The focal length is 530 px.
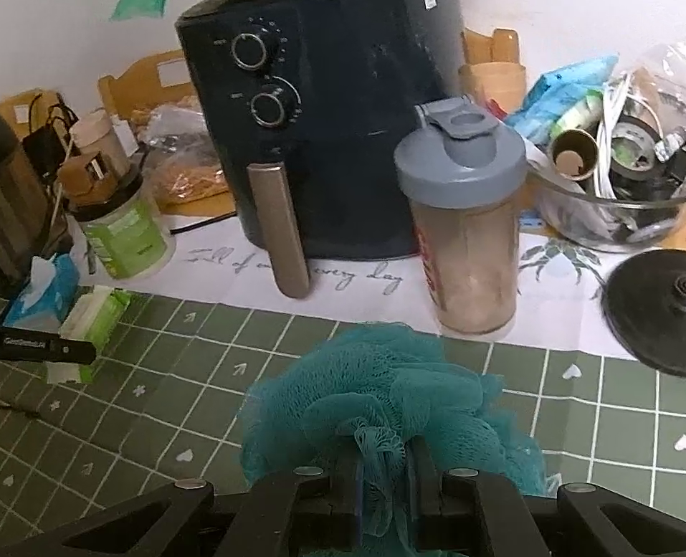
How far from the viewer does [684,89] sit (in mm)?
455

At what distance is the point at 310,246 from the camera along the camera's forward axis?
0.550 metres

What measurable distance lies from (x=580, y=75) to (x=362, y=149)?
206mm

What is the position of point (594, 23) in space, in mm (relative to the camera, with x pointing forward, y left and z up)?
(593, -320, 342)

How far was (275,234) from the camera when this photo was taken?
0.470m

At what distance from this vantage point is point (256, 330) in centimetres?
52.0

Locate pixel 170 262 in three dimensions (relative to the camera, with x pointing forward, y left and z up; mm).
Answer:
(645, 213, 22)

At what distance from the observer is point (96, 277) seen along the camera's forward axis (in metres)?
0.669

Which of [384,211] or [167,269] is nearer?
[384,211]

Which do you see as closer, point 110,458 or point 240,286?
point 110,458

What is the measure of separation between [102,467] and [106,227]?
278 millimetres

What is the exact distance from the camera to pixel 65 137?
2.846ft

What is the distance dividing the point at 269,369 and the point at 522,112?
12.68 inches

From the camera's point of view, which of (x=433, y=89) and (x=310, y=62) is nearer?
(x=310, y=62)

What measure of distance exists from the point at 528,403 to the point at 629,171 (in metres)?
0.217

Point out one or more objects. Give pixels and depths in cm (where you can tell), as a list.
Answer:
- glass bowl (628, 181)
- teal bath pouf (384, 382): 13.6 cm

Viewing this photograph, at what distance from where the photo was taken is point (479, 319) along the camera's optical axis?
422mm

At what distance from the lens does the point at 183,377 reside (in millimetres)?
494
